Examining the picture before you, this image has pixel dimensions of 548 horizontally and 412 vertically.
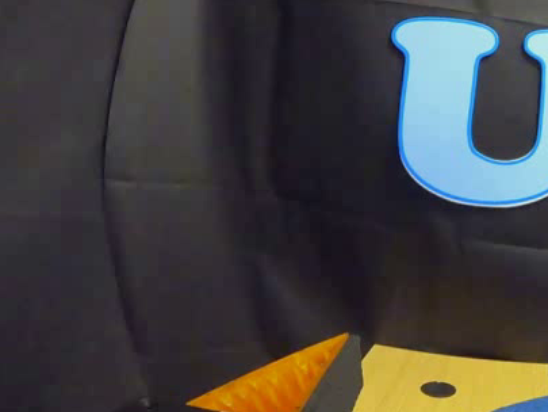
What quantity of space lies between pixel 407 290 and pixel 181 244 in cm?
40.9

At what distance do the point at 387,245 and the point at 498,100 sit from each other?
0.327 m

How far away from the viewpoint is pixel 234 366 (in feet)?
2.775

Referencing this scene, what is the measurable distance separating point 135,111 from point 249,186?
25.3 centimetres

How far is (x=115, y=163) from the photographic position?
27.95 inches

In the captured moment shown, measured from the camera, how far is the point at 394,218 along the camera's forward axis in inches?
27.01

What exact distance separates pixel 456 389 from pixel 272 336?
0.387 m

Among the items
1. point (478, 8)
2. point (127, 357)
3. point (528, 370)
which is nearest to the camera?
point (478, 8)

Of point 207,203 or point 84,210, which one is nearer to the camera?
point 84,210

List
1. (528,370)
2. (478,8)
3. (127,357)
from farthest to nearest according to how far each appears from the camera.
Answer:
1. (127,357)
2. (528,370)
3. (478,8)

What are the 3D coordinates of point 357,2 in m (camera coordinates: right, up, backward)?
(0.114, 0.369, -0.617)

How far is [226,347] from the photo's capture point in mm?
837

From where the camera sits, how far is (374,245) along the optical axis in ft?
2.369

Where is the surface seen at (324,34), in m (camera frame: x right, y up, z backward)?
(0.067, 0.314, -0.656)

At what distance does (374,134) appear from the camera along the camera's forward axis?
0.659m

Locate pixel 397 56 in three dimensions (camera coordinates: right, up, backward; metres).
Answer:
(0.180, 0.262, -0.610)

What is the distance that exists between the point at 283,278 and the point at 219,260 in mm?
125

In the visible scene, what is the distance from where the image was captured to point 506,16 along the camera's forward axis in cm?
52.3

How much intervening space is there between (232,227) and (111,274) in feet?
0.823

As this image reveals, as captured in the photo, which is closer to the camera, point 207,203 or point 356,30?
point 356,30

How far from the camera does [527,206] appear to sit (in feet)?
1.888

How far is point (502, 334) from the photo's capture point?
2.158 feet

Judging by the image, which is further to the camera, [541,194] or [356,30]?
[356,30]
